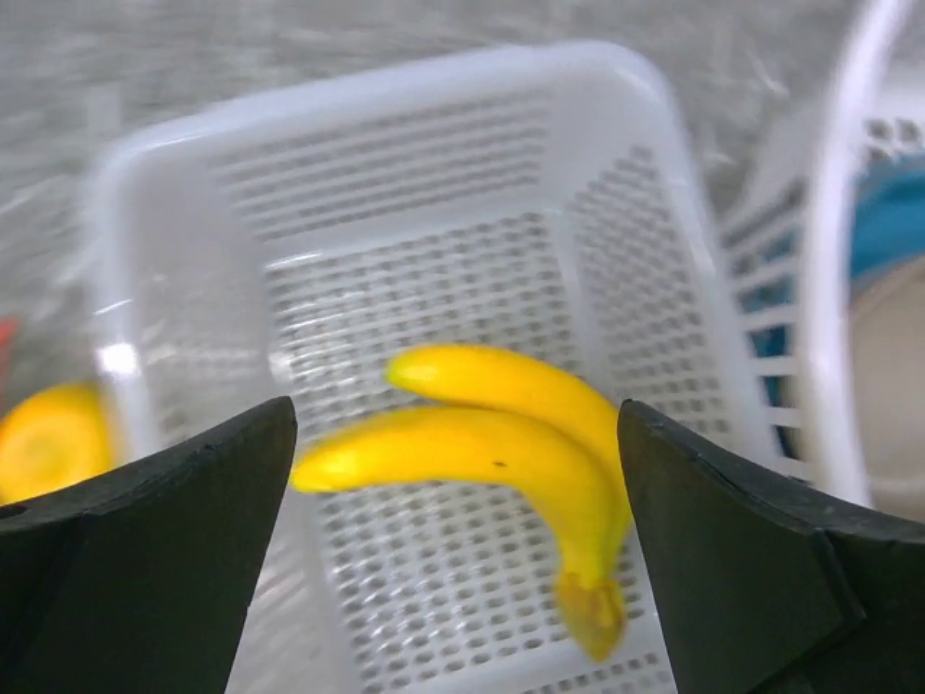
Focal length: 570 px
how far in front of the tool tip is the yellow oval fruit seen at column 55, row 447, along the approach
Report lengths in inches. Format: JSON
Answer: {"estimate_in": 2.2}
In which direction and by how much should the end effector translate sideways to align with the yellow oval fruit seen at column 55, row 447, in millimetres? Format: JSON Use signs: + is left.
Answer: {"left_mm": 204}
